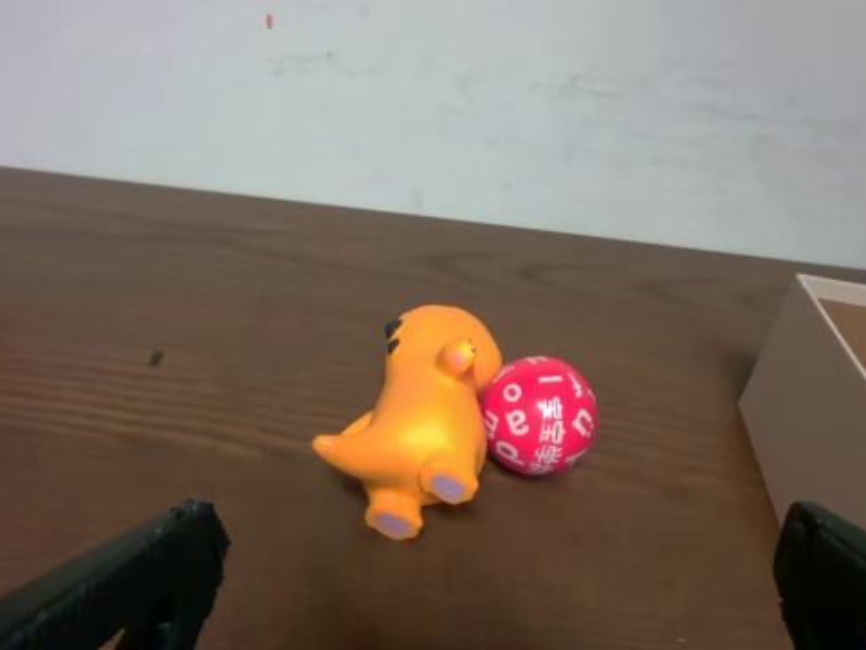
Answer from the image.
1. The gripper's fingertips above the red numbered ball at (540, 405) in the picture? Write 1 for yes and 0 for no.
0
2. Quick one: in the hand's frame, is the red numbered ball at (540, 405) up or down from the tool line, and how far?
91 millimeters down
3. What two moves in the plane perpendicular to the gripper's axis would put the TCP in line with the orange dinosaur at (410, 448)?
34 millimeters left and 86 millimeters down
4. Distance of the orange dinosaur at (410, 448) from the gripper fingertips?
163 millimeters
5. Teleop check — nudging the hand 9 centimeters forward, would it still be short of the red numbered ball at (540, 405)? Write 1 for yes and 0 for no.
1
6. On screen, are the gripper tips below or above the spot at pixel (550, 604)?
Above
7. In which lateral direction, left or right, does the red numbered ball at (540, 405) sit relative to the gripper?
Right
